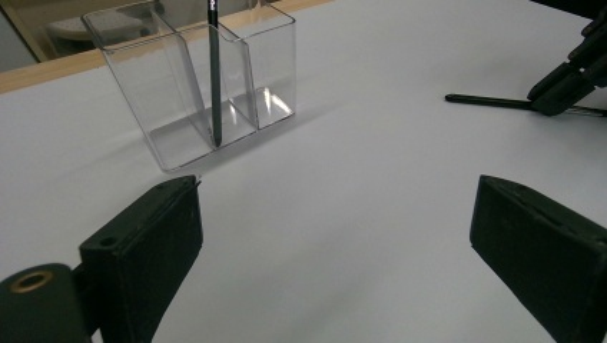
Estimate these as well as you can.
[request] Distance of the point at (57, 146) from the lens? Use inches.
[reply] 10.2 inches
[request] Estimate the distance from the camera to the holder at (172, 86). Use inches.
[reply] 7.7 inches
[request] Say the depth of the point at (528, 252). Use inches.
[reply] 2.8 inches
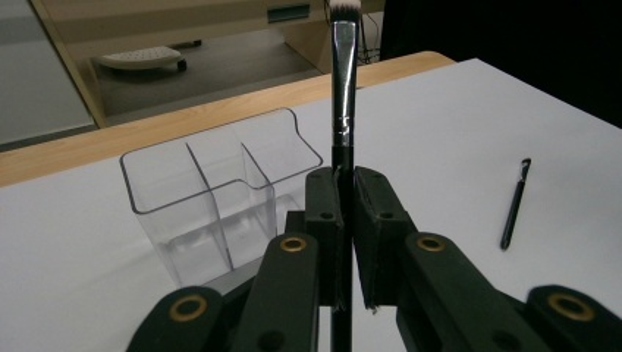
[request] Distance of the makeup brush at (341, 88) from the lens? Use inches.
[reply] 3.4 inches
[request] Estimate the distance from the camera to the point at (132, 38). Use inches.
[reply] 46.8 inches
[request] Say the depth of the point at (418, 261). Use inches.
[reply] 2.5 inches
